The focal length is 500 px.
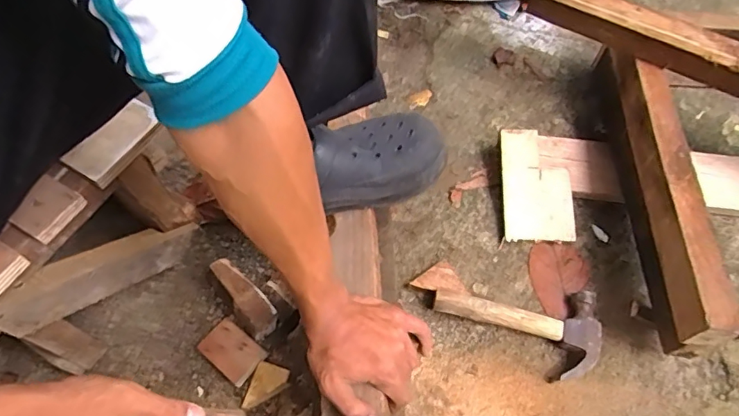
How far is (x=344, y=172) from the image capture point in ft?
1.881

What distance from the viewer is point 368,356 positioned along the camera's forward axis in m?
0.450

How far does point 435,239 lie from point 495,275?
10.0 centimetres

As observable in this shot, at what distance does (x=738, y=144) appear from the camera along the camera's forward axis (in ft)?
2.741

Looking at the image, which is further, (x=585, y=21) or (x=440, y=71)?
(x=440, y=71)

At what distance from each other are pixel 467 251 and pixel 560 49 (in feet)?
1.522

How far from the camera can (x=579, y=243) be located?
737 millimetres

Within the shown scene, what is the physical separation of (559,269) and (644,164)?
182 millimetres

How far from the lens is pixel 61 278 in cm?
54.1

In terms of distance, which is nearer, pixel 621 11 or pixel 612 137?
pixel 621 11

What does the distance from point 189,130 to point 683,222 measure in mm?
564

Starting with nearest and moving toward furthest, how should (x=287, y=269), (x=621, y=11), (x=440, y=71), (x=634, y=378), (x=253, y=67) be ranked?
1. (x=253, y=67)
2. (x=287, y=269)
3. (x=634, y=378)
4. (x=621, y=11)
5. (x=440, y=71)

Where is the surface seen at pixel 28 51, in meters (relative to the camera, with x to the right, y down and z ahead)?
(-0.242, -0.111, 0.351)

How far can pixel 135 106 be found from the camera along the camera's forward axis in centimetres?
55.1

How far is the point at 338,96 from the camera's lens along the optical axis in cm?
46.0

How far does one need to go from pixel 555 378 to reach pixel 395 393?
0.285 meters

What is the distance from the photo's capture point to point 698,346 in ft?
1.895

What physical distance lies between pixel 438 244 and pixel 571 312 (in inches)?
7.96

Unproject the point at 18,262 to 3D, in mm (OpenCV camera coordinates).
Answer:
(-324, 50, 455)

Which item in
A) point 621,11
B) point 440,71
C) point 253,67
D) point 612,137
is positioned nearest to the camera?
point 253,67

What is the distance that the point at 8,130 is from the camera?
36.5cm

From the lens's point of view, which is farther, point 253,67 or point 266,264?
point 266,264

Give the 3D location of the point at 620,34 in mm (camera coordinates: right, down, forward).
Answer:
(362, -250, 722)
